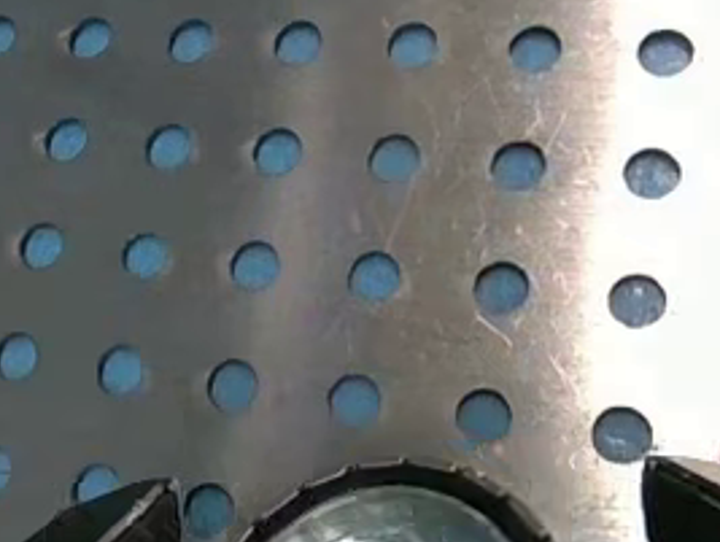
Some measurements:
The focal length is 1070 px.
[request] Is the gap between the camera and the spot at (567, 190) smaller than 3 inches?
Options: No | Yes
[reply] No
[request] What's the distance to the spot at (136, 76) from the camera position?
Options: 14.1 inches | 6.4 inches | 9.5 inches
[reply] 6.4 inches
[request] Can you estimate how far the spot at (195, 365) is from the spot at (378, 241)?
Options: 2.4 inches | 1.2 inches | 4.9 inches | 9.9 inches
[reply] 1.2 inches
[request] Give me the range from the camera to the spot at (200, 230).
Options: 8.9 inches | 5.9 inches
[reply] 5.9 inches
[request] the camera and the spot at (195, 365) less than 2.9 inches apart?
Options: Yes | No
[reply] No
